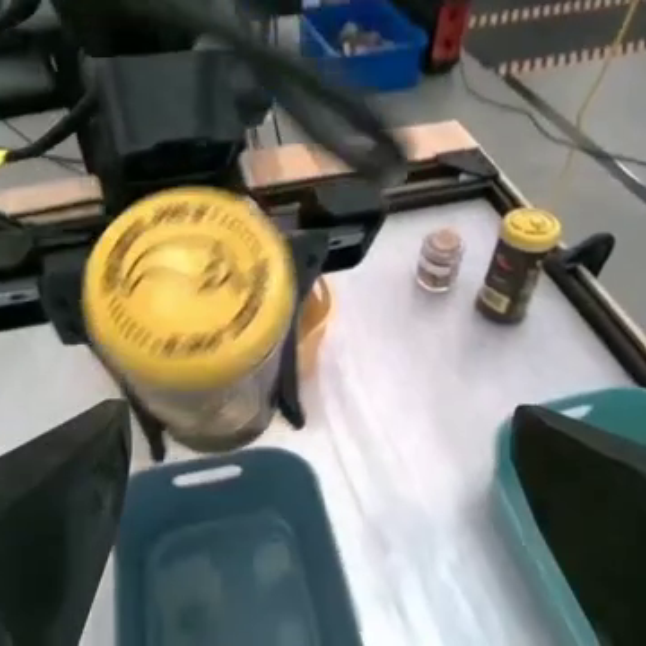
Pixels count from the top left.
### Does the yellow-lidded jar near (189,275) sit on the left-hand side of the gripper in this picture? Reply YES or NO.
YES

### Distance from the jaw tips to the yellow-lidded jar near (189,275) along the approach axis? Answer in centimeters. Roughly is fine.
4 cm

